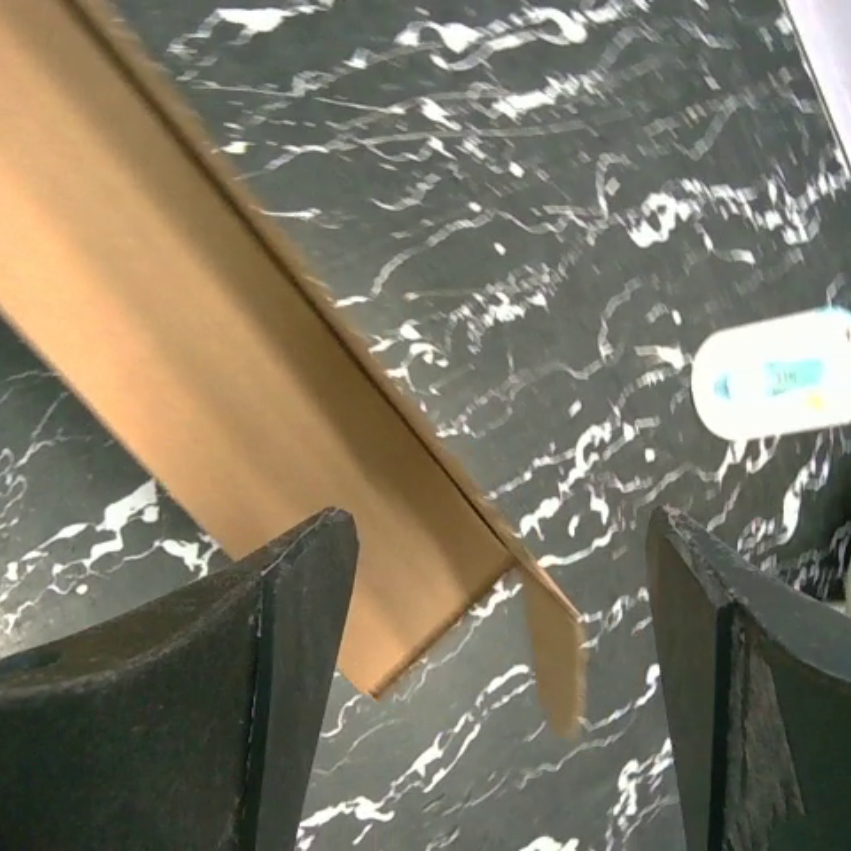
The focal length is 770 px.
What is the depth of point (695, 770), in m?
0.109
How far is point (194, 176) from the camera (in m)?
0.199
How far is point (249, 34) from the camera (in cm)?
38.5
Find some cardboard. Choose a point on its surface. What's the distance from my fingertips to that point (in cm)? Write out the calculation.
Where the fingertips would meet: at (496, 524), depth ≈ 14.9 cm
Cardboard: at (6, 110), depth ≈ 18.5 cm
Forward = object depth − fingertip depth = 18.5 − 14.9 = 3.6 cm
Right of the fingertips ≈ -12.1 cm
Down from the fingertips ≈ -9.6 cm
Distance = √(forward² + right² + down²) = √(3.6² + (-12.1)² + (-9.6)²) = 15.9 cm
